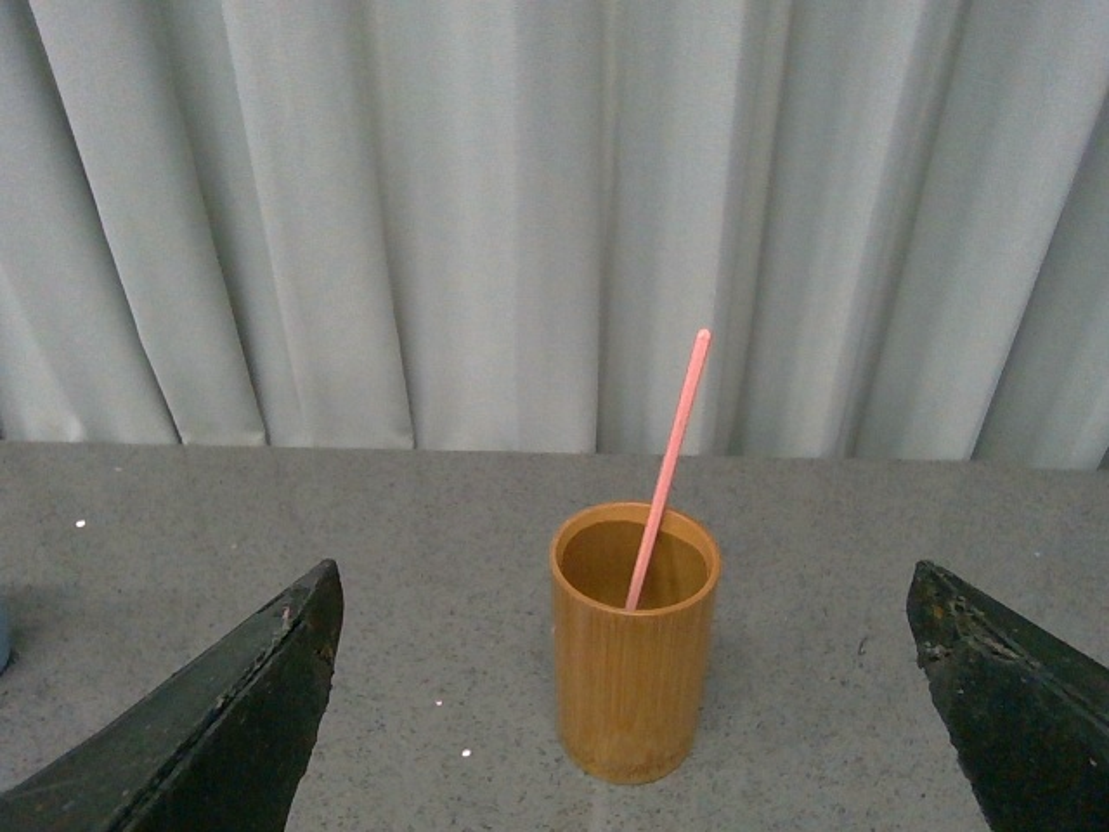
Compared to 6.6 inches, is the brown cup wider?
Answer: no
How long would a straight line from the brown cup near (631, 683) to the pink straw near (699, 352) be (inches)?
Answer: 6.5
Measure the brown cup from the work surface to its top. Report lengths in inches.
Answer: 5.0
